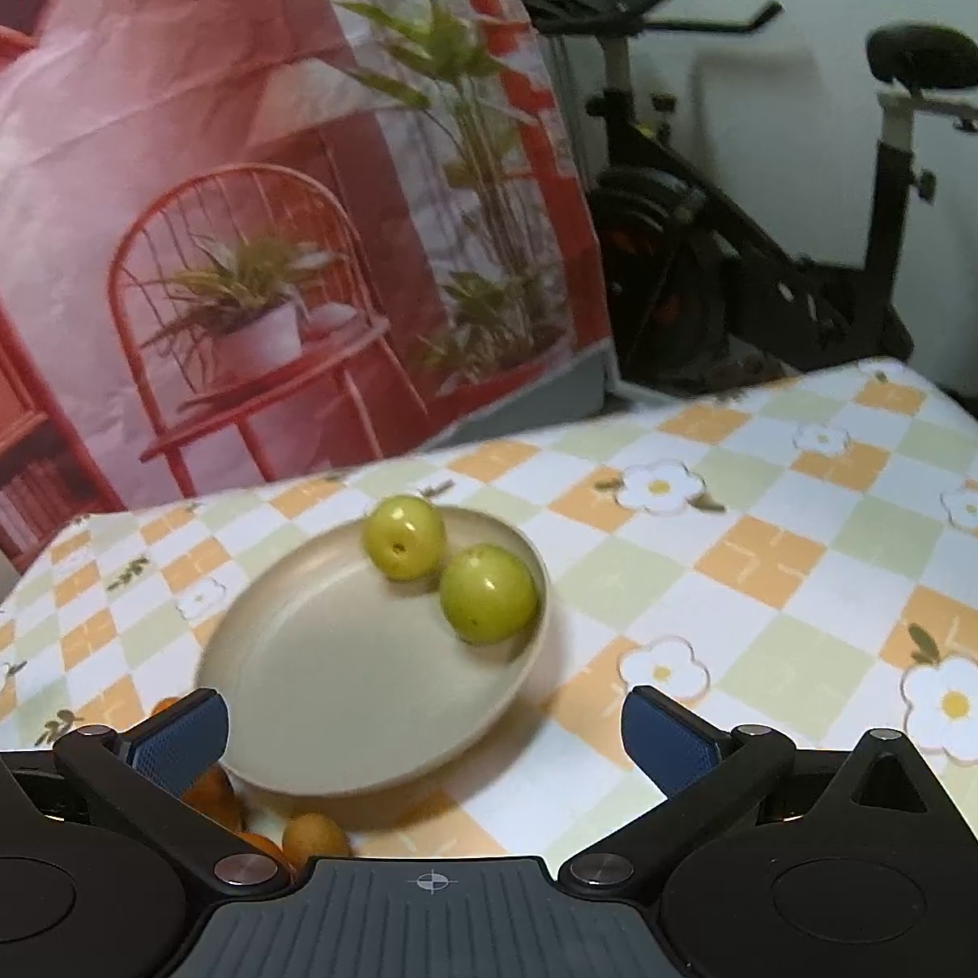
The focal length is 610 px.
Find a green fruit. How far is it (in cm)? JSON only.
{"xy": [486, 585], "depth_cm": 27.4}
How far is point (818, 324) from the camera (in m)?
0.833
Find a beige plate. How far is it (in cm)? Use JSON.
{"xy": [342, 672], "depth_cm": 31.6}
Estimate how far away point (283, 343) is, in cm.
90.4
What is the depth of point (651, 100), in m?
0.924
